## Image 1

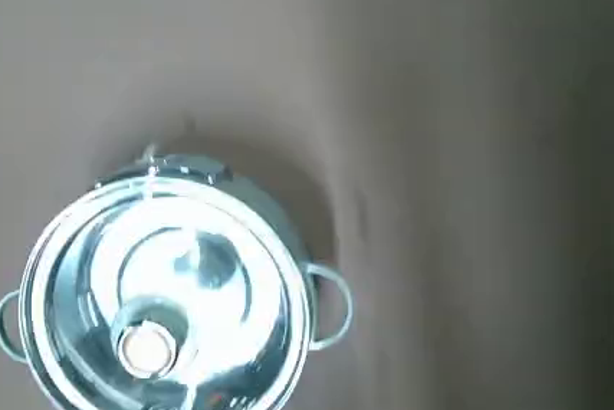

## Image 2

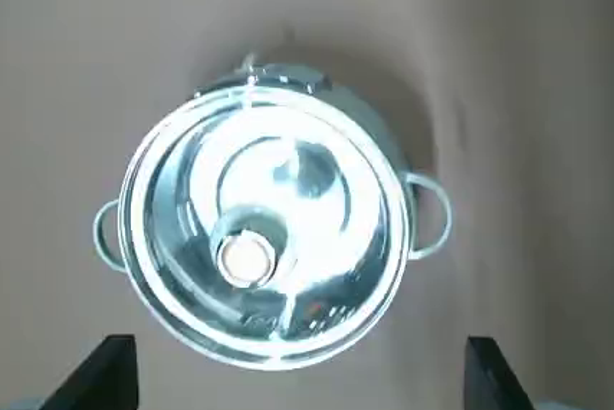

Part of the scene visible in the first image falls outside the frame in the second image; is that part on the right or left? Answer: Right
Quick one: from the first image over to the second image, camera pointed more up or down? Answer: Down
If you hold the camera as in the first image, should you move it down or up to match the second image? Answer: Down
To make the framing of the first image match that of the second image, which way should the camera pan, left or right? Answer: Left
